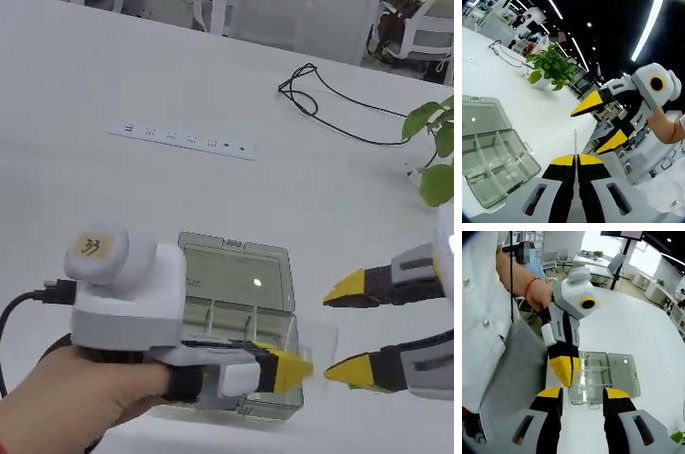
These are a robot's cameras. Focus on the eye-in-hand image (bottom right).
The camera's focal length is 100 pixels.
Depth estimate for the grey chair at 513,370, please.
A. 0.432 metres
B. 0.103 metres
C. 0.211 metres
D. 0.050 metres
C
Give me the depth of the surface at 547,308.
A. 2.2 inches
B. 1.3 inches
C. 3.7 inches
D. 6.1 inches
D
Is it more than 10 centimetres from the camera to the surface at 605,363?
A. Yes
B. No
A
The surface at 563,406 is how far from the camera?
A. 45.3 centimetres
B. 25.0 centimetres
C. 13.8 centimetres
B
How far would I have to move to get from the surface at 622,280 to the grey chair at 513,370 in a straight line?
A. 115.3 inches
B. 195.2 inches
B
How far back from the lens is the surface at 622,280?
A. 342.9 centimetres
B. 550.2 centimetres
A
